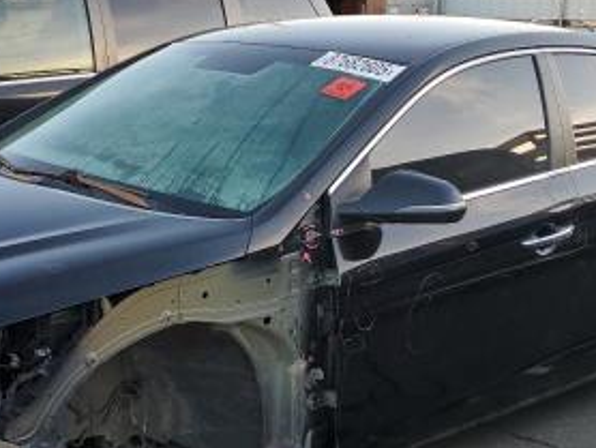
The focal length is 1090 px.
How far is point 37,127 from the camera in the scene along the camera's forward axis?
4166mm

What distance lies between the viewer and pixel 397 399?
3654 mm

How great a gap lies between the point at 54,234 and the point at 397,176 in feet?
3.50

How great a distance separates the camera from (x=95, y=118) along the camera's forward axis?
403 centimetres

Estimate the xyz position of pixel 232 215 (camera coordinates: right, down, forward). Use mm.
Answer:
(-195, -25, 3241)

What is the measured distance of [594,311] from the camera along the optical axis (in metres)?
4.42

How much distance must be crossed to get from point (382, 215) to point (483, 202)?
681 mm

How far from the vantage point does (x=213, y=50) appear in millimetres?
4264

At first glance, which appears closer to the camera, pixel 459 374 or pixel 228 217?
pixel 228 217

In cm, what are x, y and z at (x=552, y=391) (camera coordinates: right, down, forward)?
(101, 67, 440)

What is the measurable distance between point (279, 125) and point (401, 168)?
422 millimetres

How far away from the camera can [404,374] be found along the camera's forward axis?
3.65 metres

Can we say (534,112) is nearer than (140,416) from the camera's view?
No

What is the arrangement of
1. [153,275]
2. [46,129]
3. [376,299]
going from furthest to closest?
[46,129] > [376,299] > [153,275]

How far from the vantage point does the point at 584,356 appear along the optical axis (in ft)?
14.7

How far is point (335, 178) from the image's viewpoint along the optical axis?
3.40 metres

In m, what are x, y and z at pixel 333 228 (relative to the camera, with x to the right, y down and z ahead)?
(0.11, 0.02, 3.35)

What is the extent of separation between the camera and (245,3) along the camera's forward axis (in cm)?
712

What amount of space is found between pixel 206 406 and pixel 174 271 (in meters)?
0.65

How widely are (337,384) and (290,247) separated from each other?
49 centimetres

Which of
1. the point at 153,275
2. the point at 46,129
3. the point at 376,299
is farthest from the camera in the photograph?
the point at 46,129

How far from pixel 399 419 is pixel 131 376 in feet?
3.13
